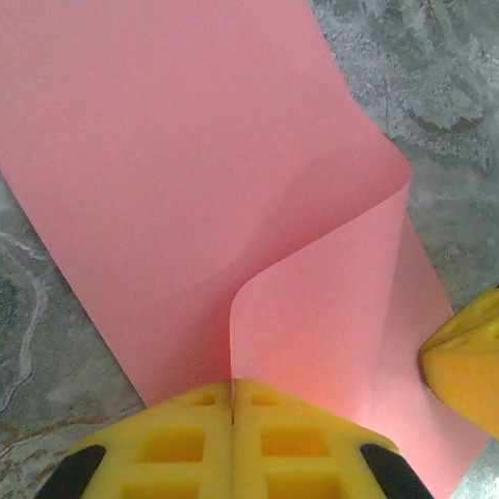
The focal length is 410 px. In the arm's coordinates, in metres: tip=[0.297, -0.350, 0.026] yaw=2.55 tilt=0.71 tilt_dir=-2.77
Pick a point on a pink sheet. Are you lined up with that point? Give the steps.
Pink sheet: at (185, 150)
Spot straight below the gripper: (216, 396)
Offset right in the picture ≈ -0.009 m
Offset up in the picture ≈ 0.060 m
Picture right, in the arm's axes = (cos(yaw), sin(yaw)) = (cos(2.55), sin(2.55)) = (-0.830, 0.558)
Picture up, in the arm's axes = (-sin(yaw), cos(yaw)) = (-0.558, -0.830)
Move = offset right · picture right + offset up · picture up = -0.009 · (-0.830, 0.558) + 0.060 · (-0.558, -0.830) = (-0.026, -0.055) m
New position = tip + move = (0.297, -0.350) + (-0.026, -0.055) = (0.271, -0.405) m
Distance to move = √((-0.026)² + (-0.055)²) = 0.061 m
Lined up (within 0.02 m)? 0.061 ≥ 0.02, so no
